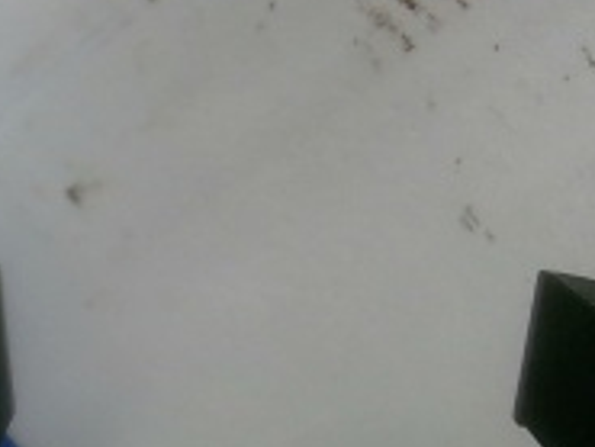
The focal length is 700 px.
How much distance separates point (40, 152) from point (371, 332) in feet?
0.461

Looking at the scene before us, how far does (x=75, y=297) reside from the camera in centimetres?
25.9

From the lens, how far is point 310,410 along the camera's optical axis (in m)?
0.269

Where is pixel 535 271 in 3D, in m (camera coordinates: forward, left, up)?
(0.265, -0.084, -0.018)

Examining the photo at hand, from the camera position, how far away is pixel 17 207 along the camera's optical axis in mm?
254

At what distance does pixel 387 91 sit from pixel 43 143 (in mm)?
125

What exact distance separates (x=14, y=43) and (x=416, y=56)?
14.2 centimetres

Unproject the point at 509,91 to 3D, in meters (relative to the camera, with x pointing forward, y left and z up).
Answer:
(0.256, -0.071, 0.044)

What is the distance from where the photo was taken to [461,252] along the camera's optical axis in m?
0.263

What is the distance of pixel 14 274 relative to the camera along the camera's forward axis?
0.258 m

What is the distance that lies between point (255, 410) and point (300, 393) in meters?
0.019

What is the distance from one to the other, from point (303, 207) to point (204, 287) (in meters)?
0.048

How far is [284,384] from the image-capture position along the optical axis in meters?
0.267

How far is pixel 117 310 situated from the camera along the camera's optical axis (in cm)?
26.1

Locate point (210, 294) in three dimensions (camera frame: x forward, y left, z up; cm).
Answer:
(26.1, 3.3, -2.7)

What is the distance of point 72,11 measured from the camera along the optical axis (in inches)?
9.70

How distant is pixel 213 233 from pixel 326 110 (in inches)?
2.33

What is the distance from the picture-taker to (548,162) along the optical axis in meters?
0.260
